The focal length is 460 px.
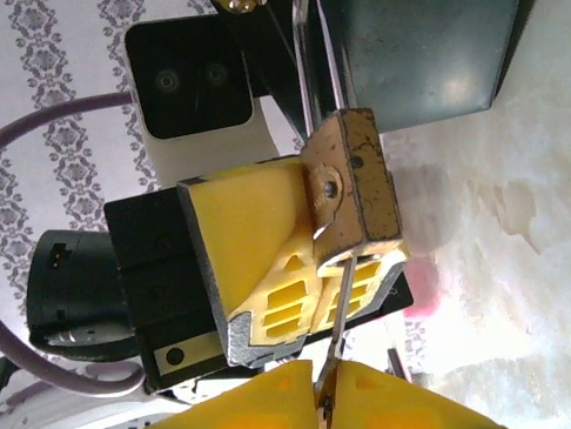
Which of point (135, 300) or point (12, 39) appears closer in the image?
point (135, 300)

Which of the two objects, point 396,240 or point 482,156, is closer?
point 396,240

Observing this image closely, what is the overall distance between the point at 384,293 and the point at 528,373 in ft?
0.36

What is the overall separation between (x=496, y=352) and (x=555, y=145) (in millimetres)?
127

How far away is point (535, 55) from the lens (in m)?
0.16

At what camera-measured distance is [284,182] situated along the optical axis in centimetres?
10.2

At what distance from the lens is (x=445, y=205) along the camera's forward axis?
29.4 centimetres

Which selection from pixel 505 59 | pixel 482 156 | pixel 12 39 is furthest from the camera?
pixel 12 39

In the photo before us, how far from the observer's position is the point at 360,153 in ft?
0.30

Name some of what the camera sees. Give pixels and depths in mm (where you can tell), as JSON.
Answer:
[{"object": "key", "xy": [337, 328]}, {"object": "padlock", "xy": [351, 187], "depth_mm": 90}]

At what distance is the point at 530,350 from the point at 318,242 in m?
0.15

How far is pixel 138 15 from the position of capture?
0.71 m

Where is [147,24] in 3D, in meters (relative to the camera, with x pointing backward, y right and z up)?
(-0.163, -0.048, 0.067)

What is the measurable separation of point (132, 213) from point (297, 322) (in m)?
0.07

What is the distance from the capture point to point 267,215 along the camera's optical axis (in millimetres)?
102

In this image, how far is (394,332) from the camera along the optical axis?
59.8 cm

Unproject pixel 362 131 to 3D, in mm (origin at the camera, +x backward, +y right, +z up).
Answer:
(-93, 16, 17)

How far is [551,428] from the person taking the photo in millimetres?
182
